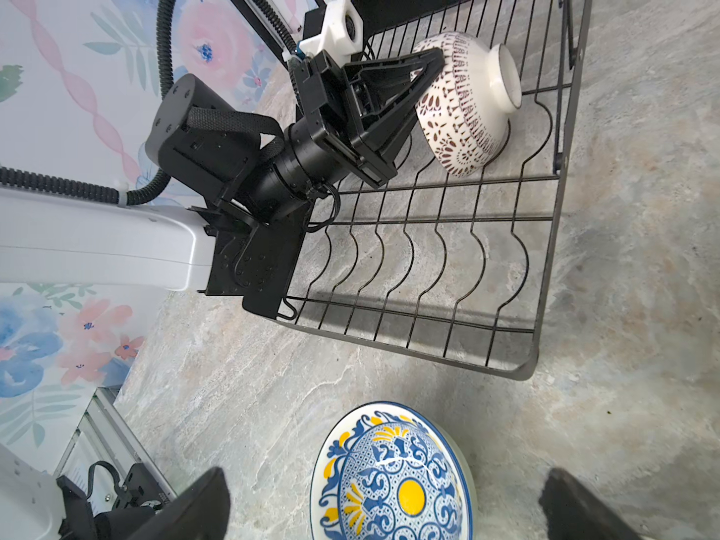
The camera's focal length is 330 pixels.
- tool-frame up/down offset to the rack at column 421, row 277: 4.8 centimetres down
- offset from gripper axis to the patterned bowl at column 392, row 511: 0.1 centimetres to the right, 16.7 centimetres down
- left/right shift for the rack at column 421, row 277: 3.0 centimetres to the right
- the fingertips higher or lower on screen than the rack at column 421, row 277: lower
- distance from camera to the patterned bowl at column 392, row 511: 25.9 centimetres
